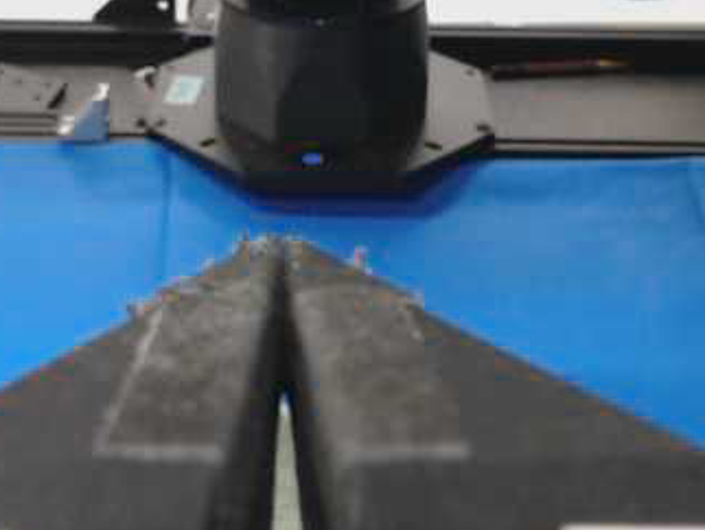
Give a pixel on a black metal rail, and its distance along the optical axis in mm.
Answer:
[677, 114], 863 mm

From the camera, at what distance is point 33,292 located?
67.9cm

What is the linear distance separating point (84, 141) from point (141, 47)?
0.443ft

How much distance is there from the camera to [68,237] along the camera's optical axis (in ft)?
2.371

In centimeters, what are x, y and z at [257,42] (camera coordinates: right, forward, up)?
(-5.0, 75.4, 11.8)

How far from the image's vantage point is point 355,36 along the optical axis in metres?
0.742

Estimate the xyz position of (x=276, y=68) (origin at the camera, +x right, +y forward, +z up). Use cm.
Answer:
(-4.0, 75.5, 10.4)

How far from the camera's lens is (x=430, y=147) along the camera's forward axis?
0.779 m

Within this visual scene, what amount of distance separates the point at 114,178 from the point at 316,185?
113 mm

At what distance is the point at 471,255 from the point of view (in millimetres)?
714

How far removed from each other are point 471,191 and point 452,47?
0.188 metres

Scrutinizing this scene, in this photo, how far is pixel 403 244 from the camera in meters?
0.719

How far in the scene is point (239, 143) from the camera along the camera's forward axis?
77.8 centimetres

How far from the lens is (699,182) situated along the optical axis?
2.581ft

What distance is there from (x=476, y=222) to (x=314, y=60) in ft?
0.394
